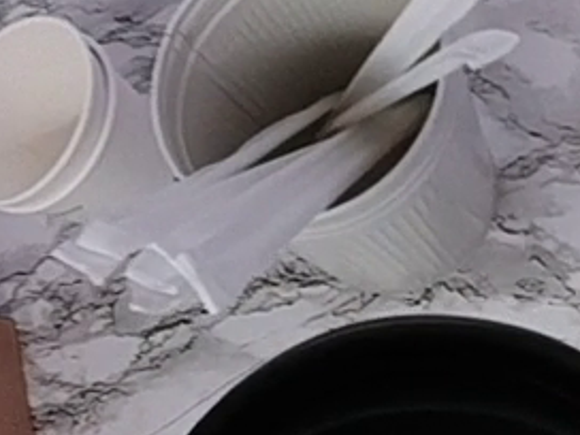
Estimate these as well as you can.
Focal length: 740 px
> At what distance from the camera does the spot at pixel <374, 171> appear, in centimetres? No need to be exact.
Roughly 25 centimetres
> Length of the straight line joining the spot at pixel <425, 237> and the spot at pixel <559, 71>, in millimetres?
Roughly 144 millimetres
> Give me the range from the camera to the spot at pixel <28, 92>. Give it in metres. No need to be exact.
Roughly 0.35 metres
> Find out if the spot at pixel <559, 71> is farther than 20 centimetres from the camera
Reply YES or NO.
YES
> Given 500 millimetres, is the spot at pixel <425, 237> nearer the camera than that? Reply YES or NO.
YES
